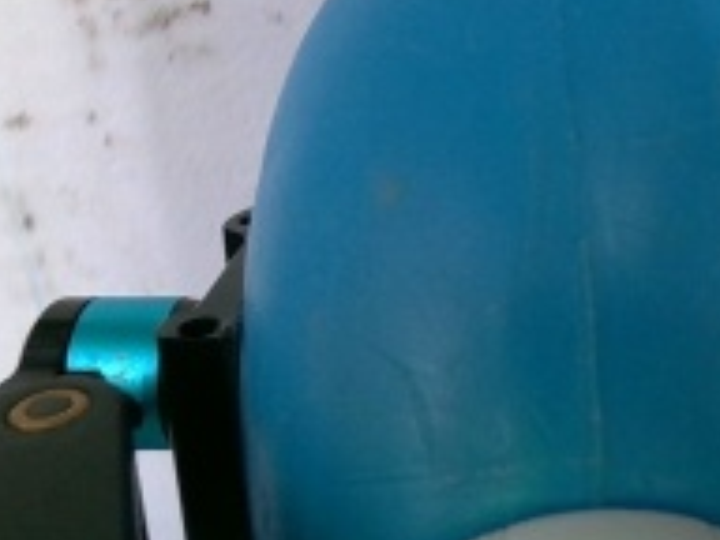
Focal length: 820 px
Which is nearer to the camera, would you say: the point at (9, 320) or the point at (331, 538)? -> Pretty sure it's the point at (331, 538).
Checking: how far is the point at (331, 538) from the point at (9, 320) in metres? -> They're about 0.241 metres apart.
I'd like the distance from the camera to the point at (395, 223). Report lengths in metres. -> 0.070 metres or so.
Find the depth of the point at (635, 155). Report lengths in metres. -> Its depth is about 0.067 metres.
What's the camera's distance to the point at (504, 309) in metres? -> Around 0.066 metres.
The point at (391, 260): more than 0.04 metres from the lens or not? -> yep
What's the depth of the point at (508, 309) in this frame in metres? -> Depth: 0.066 metres.
